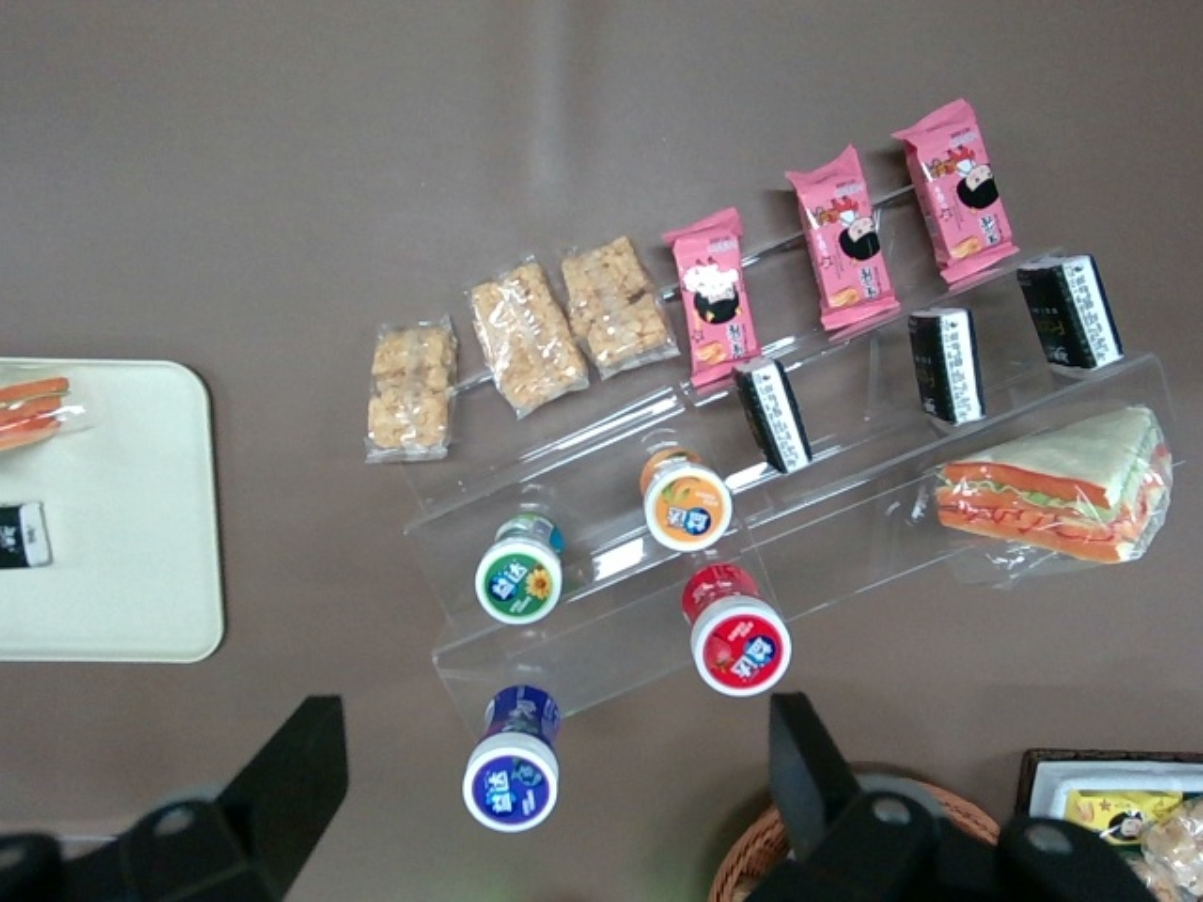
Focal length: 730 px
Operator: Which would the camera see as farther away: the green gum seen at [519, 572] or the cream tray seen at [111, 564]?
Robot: The cream tray.
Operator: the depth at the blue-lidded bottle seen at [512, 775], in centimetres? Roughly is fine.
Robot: 41 centimetres.
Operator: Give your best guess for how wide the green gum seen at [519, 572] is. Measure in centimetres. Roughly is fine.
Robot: 5 centimetres.
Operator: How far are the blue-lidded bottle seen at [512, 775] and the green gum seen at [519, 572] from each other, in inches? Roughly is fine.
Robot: 5 inches.
